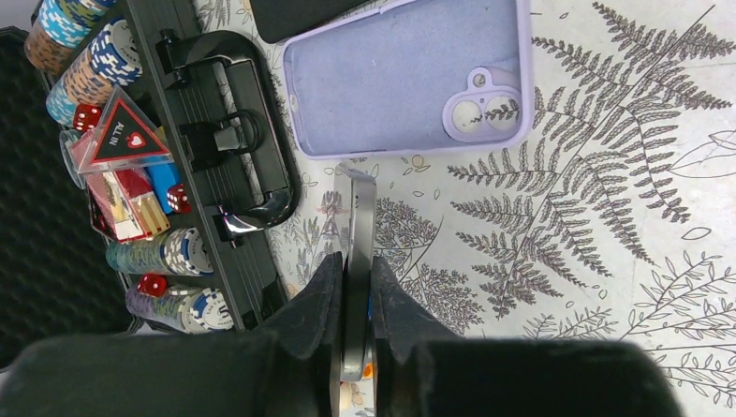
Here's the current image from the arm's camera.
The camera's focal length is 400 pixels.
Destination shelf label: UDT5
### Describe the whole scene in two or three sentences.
A white surface printed with ferns and leafy sprigs fills the background, with a lilac phone case lying near the top. On the left is an open black case holding stacks of poker chips, red dice and cards. A dark gripper reaches in from the bottom, holding a thin silver-grey object.

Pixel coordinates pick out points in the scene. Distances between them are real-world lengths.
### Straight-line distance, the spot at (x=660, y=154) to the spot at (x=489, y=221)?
Around 80 millimetres, point to point.

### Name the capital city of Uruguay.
Montevideo

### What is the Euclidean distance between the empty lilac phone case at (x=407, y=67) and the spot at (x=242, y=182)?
Roughly 163 millimetres in a straight line.

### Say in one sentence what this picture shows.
A dark gripper holds a thin silver-grey object above a leaf-patterned surface, with a lilac phone case and an open case of poker chips nearby.

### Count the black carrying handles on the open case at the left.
One handle

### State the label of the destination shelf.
UDT5

